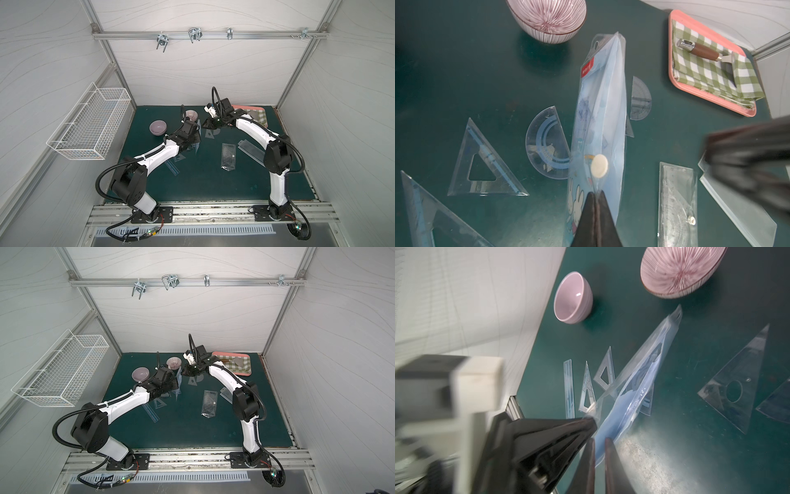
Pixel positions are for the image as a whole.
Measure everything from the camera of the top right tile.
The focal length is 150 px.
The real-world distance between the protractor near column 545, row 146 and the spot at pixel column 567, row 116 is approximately 0.055 m.
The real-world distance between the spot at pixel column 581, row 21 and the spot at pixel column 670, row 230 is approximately 0.350 m.
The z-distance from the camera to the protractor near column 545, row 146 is 0.219 m.
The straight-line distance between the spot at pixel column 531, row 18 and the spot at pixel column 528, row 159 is 0.208 m.
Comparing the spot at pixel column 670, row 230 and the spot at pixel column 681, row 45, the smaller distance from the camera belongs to the spot at pixel column 670, row 230.
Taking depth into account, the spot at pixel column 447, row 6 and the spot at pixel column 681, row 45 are 0.451 m apart.
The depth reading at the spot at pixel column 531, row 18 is 0.234 m.
